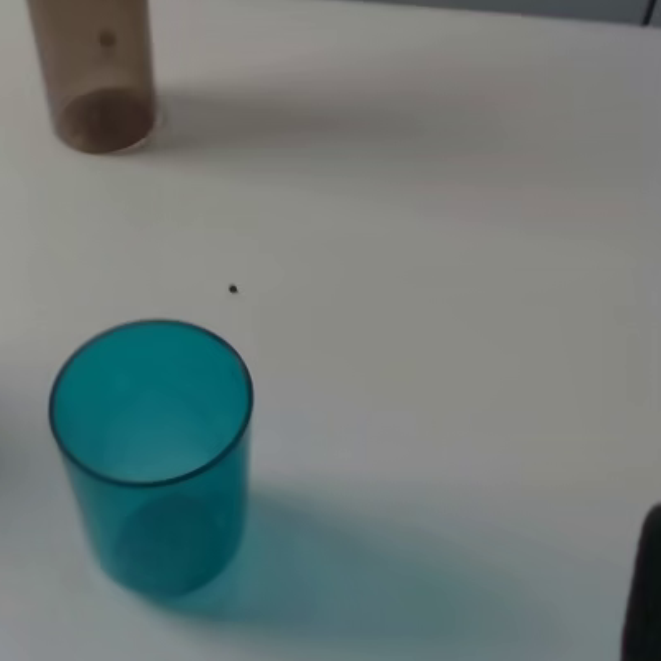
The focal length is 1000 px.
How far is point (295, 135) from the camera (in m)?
0.58
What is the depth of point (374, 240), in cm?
52.2
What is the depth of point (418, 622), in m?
0.38
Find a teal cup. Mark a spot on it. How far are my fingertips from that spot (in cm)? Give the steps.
Where the fingertips would meet: at (229, 531), depth ≈ 12.0 cm
Teal cup: at (153, 452), depth ≈ 41.4 cm
Ahead = object depth - fingertip depth = 41.4 - 12.0 = 29.4 cm
Right of the fingertips ≈ -2.5 cm
Down from the fingertips ≈ 4.1 cm
Total distance = √(ahead² + right² + down²) = √(29.4² + (-2.5)² + 4.1²) = 29.8 cm
